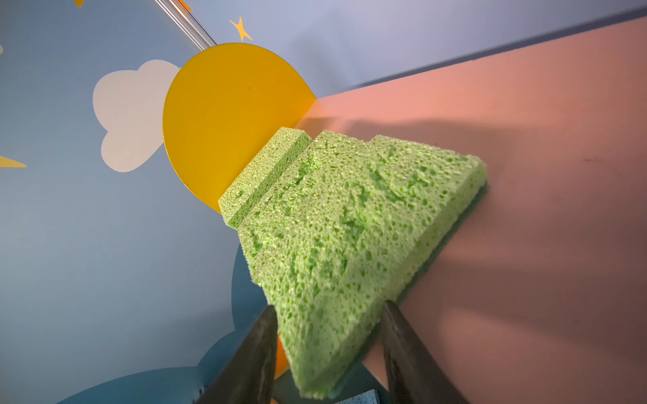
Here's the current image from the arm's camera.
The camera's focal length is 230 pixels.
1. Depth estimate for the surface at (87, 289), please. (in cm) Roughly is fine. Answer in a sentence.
From the viewpoint of this photo, the surface at (87, 289) is 53cm away.
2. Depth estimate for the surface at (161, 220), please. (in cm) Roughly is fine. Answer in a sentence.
From the viewpoint of this photo, the surface at (161, 220) is 59cm away.
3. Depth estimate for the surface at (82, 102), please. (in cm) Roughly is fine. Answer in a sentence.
From the viewpoint of this photo, the surface at (82, 102) is 48cm away.
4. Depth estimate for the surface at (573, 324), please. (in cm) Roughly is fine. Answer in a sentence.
From the viewpoint of this photo, the surface at (573, 324) is 7cm away.
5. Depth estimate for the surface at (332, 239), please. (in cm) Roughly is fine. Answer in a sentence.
From the viewpoint of this photo, the surface at (332, 239) is 13cm away.
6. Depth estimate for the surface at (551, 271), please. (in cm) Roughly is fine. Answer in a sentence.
From the viewpoint of this photo, the surface at (551, 271) is 8cm away.
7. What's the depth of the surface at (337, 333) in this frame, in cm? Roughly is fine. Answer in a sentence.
The z-distance from the camera to the surface at (337, 333) is 10cm.
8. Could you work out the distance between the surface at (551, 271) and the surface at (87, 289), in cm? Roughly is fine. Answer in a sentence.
In the real scene, the surface at (551, 271) and the surface at (87, 289) are separated by 80cm, point to point.
